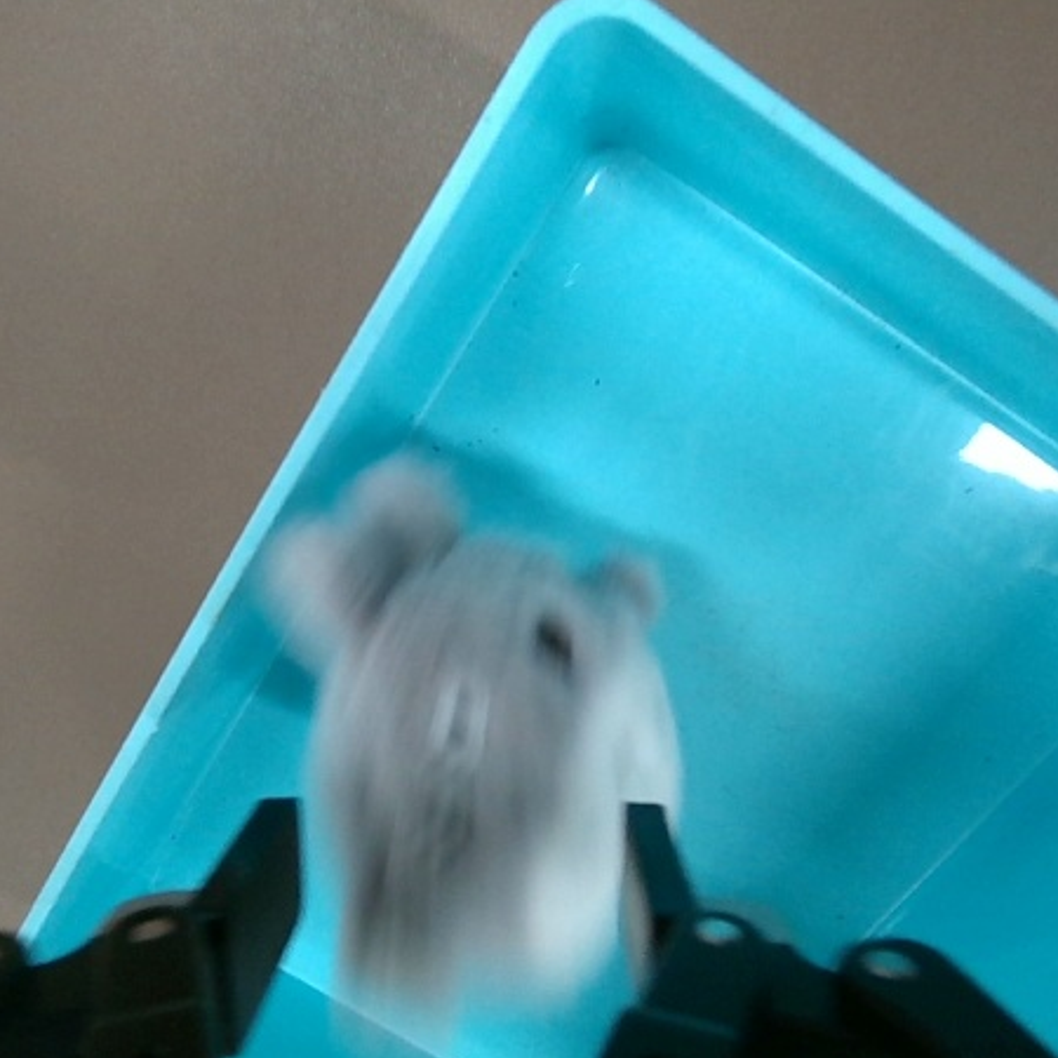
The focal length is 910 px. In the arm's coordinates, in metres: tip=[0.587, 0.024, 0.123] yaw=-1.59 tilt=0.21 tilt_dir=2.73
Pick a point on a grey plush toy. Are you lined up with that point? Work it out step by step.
Grey plush toy: at (473, 737)
Spot straight below the gripper: (468, 829)
Error right in the image ≈ 0.001 m
Error up in the image ≈ 0.018 m
Image right, in the arm's axes = (cos(yaw), sin(yaw)) = (cos(-1.59), sin(-1.59)) = (-0.019, -1.000)
Image up, in the arm's axes = (-sin(yaw), cos(yaw)) = (1.000, -0.019)
Move = error right × image right + error up × image up = 0.001 × (-0.019, -1.000) + 0.018 × (1.000, -0.019) = (0.018, -0.001) m
New position = tip + move = (0.587, 0.024) + (0.018, -0.001) = (0.605, 0.023) m
Distance to move = √(0.018² + (-0.001)²) = 0.018 m
Lined up (within 0.02 m)? 0.018 < 0.02, so yes
